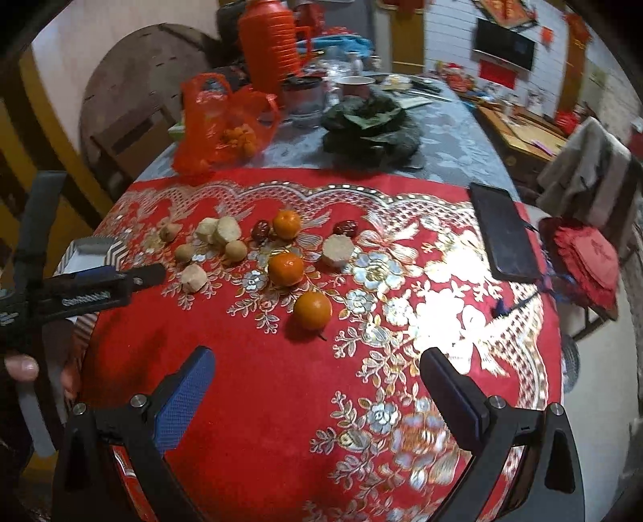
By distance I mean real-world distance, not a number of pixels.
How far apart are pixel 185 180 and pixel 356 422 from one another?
18.57 inches

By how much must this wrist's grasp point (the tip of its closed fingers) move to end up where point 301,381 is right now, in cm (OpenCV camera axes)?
(-1.5, 5.3, 6.8)

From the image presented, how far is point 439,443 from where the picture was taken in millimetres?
151

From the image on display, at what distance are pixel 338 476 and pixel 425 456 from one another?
7.3 cm

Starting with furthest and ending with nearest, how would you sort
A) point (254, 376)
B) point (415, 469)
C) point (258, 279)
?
1. point (258, 279)
2. point (254, 376)
3. point (415, 469)

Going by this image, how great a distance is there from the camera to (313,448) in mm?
165

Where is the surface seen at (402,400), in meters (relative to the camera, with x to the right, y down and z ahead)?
(0.071, 0.103, 0.177)

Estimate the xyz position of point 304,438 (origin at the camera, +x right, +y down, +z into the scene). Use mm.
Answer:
(-10, 132, 170)

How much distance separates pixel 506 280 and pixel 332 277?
200 mm

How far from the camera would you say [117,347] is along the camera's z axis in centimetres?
23.1

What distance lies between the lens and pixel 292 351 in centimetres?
21.2

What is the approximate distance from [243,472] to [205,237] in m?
0.257

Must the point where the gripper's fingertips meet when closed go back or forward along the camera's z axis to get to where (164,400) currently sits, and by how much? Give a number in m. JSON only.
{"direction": "back", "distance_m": 0.062}

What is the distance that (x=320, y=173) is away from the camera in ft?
1.137

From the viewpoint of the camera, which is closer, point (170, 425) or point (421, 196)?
point (170, 425)

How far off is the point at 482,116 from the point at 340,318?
2.138 meters

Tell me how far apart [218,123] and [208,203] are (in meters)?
0.129

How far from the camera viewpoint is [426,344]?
7.85 inches

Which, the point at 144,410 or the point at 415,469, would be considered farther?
the point at 415,469

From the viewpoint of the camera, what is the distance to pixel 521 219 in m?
0.250

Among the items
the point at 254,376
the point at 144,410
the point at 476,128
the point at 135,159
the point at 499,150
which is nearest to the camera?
the point at 144,410

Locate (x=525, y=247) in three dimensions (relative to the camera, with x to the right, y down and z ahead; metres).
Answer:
(0.261, -0.036, 0.226)

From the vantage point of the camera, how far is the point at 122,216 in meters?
0.385

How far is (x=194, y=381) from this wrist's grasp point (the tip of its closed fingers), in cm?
6.7

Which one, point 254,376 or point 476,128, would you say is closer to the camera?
point 254,376

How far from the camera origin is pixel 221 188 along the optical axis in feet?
1.179

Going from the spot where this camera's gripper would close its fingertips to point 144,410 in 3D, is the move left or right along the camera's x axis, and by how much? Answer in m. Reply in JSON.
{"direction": "left", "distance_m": 0.061}
